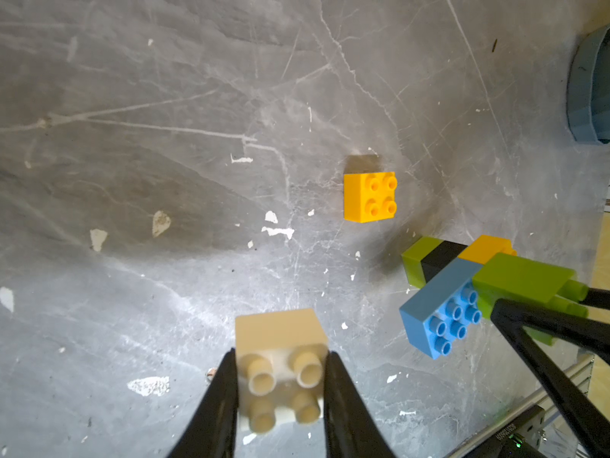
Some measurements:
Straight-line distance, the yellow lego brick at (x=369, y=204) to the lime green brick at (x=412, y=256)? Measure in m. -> Around 0.078 m.
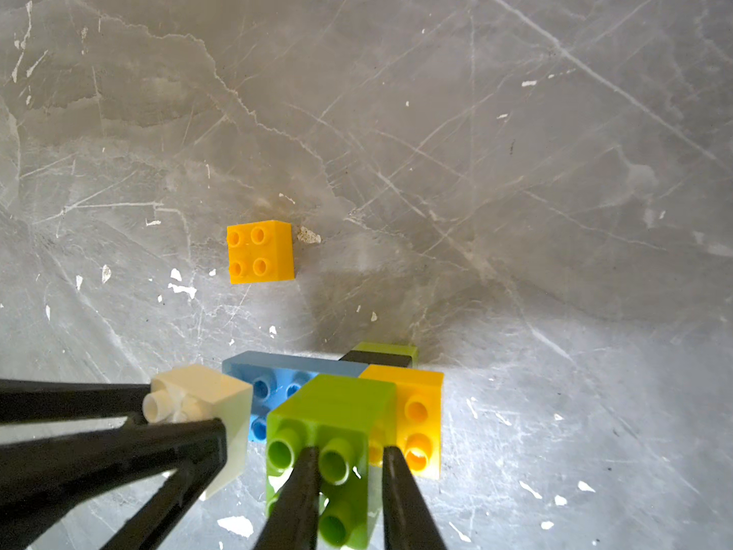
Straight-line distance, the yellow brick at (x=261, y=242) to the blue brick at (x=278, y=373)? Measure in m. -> Around 0.066 m.
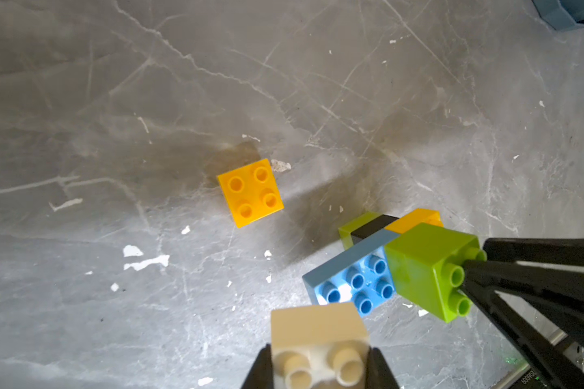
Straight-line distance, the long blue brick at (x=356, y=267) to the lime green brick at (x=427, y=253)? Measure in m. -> Around 0.040 m.
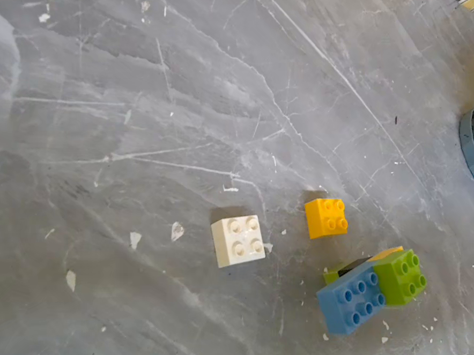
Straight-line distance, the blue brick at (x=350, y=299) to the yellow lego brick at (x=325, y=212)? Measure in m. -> Around 0.088 m.
